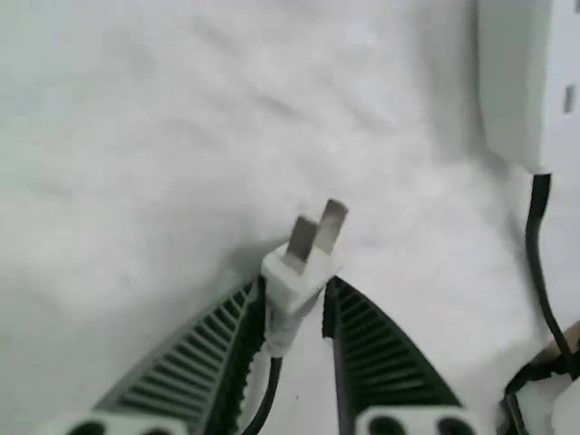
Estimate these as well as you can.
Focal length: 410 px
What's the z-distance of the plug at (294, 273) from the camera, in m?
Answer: 0.105 metres, roughly.
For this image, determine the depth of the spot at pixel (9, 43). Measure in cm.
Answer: About 7.3 centimetres.
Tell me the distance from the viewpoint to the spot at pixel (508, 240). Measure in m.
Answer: Roughly 0.138 metres from the viewpoint.
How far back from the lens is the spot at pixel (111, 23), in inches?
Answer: Somewhere near 3.0 inches.
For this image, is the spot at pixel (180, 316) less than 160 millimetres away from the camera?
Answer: Yes
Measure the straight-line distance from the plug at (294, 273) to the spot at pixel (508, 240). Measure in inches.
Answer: Somewhere around 3.1 inches.
